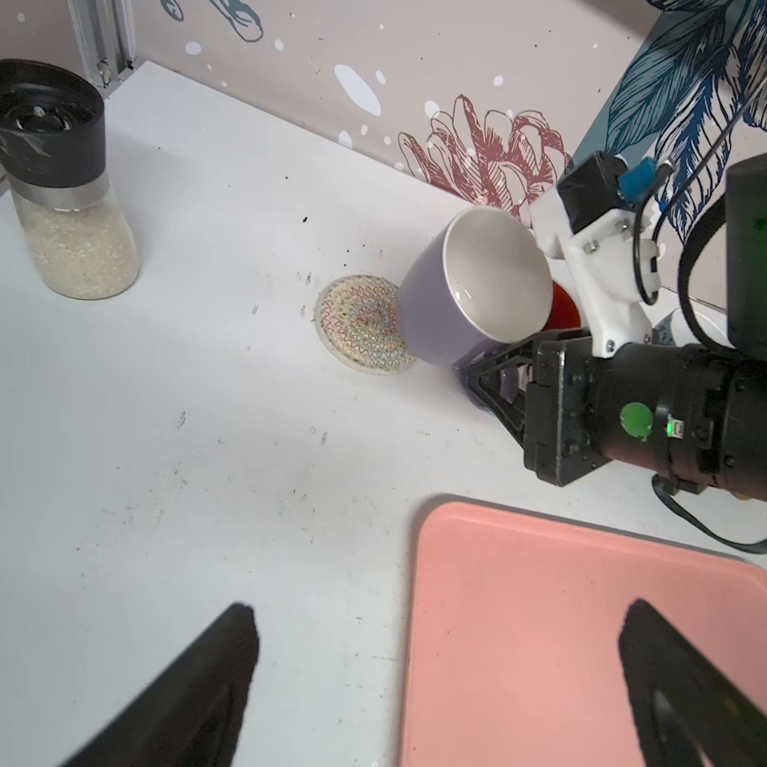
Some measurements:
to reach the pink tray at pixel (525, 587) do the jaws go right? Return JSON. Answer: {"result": true}
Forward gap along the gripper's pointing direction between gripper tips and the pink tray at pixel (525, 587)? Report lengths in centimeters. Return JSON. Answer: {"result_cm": 17}
